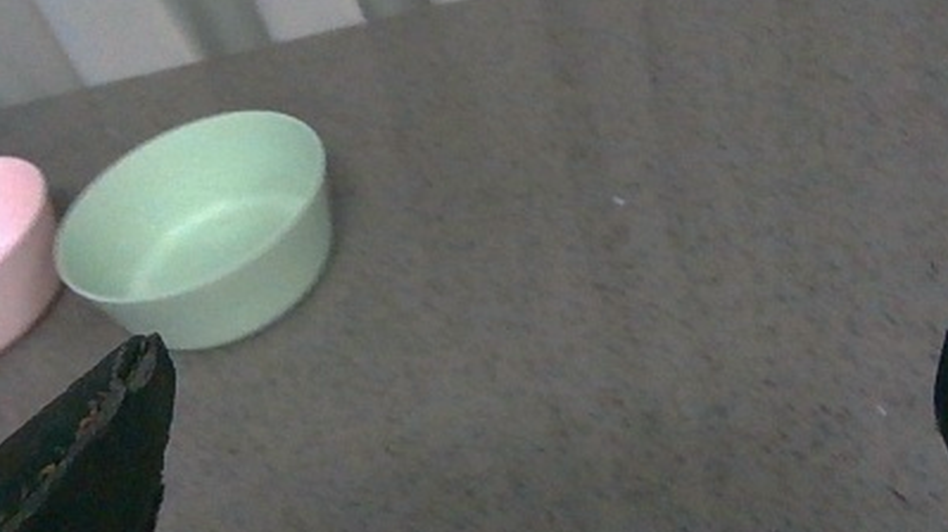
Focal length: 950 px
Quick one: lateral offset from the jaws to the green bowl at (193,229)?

Left: 13.6 centimetres

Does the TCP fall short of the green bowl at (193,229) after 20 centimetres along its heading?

Yes

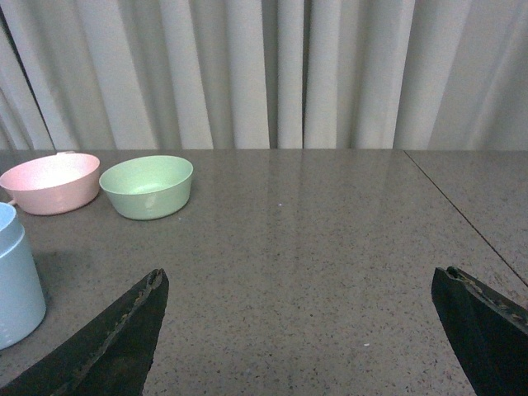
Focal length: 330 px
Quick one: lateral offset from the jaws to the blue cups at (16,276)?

Left: 19.5 centimetres

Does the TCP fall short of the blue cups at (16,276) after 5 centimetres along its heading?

Yes

